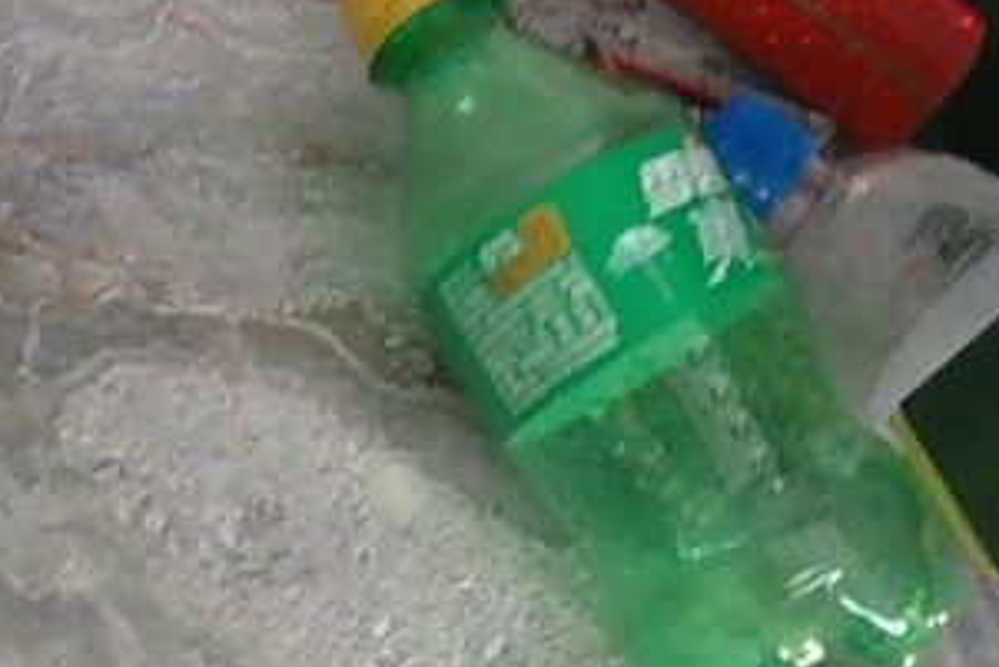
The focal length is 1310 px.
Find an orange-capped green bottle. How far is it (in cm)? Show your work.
Location: (658, 356)
Opposite edges: (474, 410), (764, 229)
Size in pixels = √((764 − 474)² + (410 − 229)²) = 342 px
Physical size ≈ 5.9 cm
Depth = focal length × physical size ÷ size in pixels = 1310 × 5.9 ÷ 342 = 22.6 cm
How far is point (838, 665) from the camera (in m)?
0.22
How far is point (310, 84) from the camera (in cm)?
27.8
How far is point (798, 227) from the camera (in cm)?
26.3
